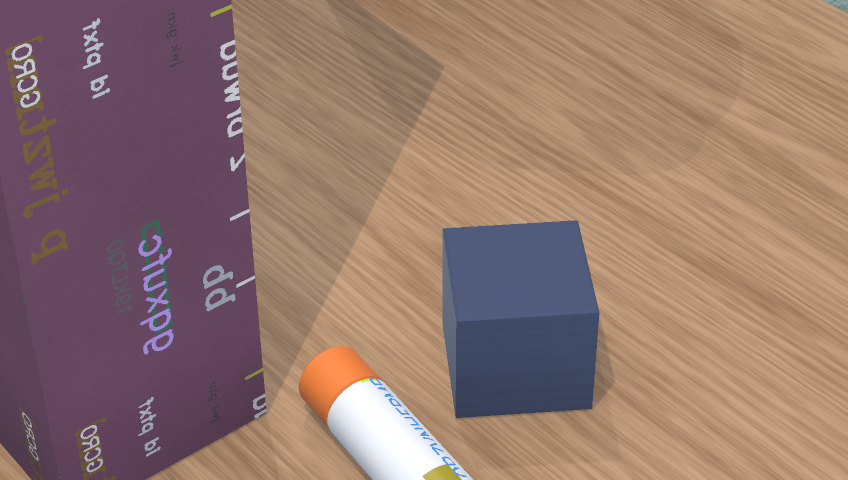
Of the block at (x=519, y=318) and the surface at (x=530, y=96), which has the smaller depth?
block at (x=519, y=318)

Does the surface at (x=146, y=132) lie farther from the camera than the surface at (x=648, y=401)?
nope

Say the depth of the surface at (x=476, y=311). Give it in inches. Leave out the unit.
17.1

